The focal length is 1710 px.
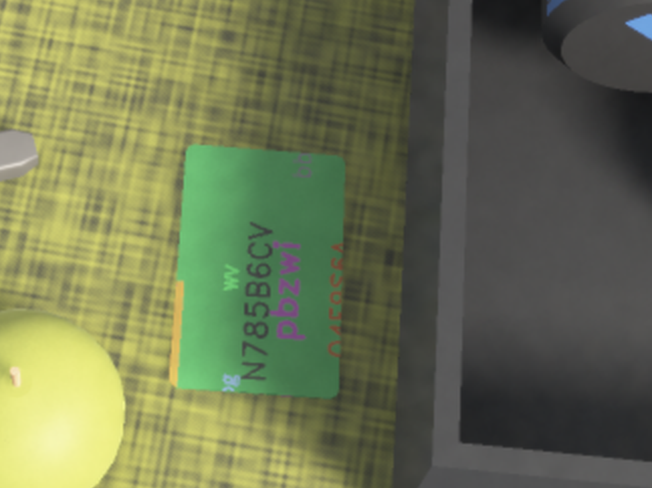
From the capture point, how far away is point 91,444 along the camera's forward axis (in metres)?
0.49

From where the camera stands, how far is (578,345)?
22.10 inches

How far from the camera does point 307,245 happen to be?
22.30 inches

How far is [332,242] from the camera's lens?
56.8 centimetres

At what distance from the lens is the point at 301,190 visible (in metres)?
0.57

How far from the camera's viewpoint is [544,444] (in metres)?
0.55

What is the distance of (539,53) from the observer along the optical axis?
23.74 inches
